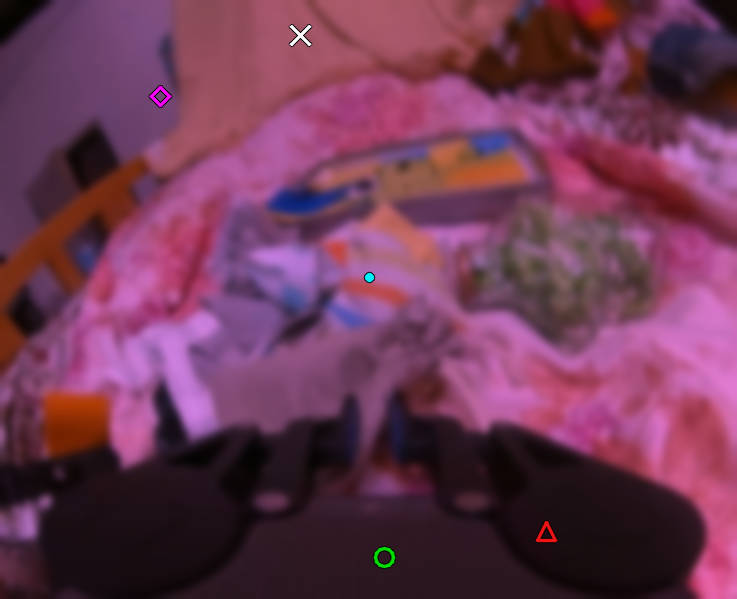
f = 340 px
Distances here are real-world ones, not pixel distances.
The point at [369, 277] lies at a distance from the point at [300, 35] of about 38.5 inches.
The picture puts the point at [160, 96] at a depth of 39.9 inches.
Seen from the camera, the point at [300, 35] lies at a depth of 28.7 inches.
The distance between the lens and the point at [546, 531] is 1.7 inches.
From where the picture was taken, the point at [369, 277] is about 8.7 inches away.
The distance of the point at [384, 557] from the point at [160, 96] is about 65.6 inches.
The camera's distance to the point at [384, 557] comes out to 1.7 inches.
